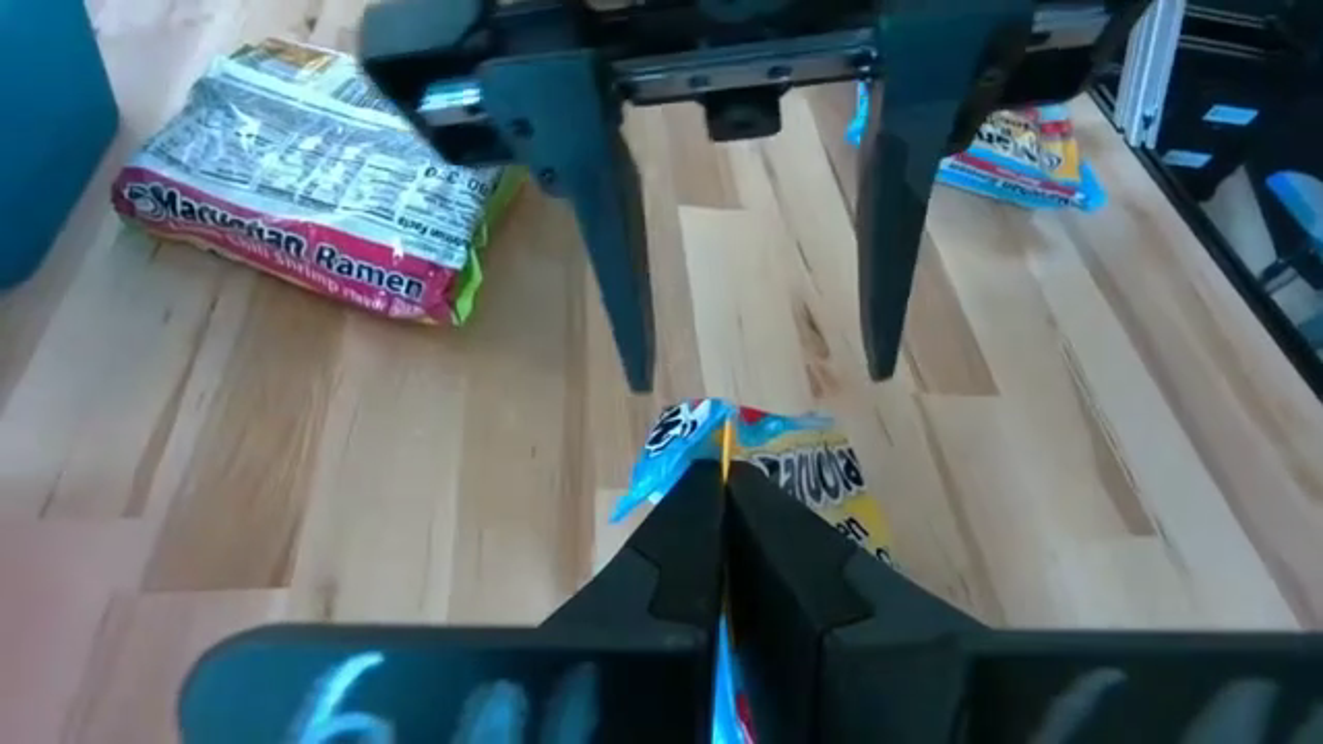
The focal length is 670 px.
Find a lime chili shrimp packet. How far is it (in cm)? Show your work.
Position in the image: (286, 176)
Opposite edges: (174, 118), (488, 230)
Apparent size = sqrt((488 - 174)^2 + (230 - 118)^2) = 333 px
True size ≈ 12.0 cm
Depth = focal length * true size / apparent size = 670 * 12.0 / 333 = 24.1 cm
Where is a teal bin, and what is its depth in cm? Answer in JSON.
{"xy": [63, 114], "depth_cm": 23.3}
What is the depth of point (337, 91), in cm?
26.5
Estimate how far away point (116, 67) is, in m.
0.291
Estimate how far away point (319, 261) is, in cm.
22.9
